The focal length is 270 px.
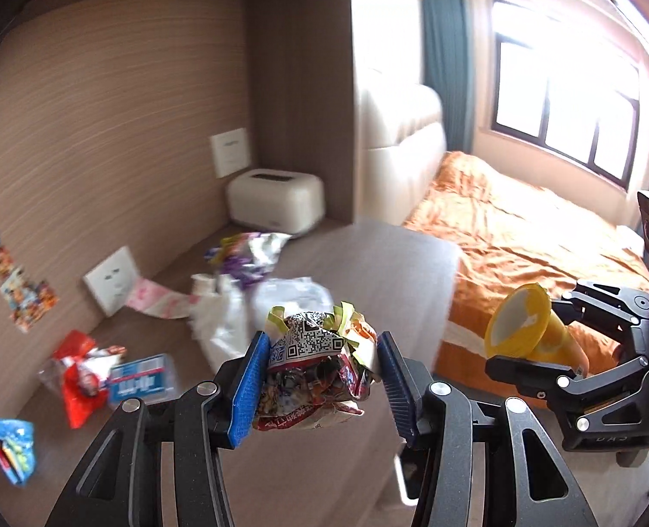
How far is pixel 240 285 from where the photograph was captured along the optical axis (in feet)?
0.924

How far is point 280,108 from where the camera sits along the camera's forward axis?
432 millimetres

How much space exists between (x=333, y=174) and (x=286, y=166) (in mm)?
105

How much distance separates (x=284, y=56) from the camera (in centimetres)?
36.3

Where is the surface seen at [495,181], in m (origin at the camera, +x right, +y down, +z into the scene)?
(1.117, -0.550, 1.410)

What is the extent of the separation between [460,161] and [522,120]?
1020 mm

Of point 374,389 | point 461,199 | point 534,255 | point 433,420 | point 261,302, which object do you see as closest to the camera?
point 433,420

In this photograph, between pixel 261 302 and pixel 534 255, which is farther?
pixel 534 255

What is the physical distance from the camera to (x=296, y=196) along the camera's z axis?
0.415m

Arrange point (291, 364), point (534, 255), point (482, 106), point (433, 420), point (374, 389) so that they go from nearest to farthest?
1. point (433, 420)
2. point (291, 364)
3. point (374, 389)
4. point (534, 255)
5. point (482, 106)

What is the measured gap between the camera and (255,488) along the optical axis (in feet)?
0.521

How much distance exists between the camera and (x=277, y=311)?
0.405 ft

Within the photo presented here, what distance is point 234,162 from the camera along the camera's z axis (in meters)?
0.471

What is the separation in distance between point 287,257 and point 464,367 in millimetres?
780

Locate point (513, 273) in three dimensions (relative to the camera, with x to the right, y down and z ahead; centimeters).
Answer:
(68.1, 2.7, 78.1)

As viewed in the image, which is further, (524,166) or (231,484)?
(524,166)

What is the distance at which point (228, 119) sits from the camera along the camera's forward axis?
0.423 meters

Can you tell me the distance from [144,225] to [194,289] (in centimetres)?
15.3

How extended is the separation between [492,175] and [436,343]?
67.06 inches

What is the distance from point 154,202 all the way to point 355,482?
451 mm

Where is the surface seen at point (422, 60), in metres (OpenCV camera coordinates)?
(0.799, -1.657, 1.577)

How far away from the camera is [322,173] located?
473mm

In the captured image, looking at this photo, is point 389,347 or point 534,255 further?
point 534,255
